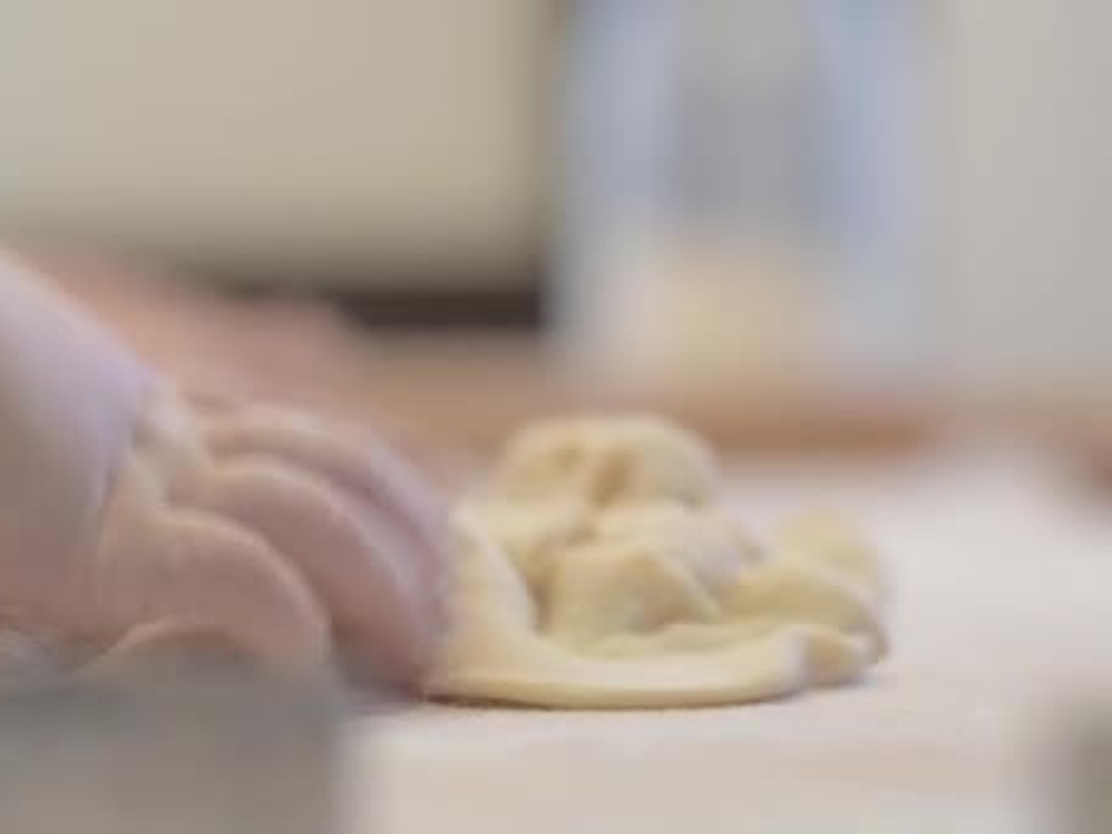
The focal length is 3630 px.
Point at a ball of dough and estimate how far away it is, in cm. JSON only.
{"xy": [608, 462], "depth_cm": 73.1}
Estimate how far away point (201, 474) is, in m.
0.650
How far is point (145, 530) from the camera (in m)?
0.628
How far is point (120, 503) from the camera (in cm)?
62.9
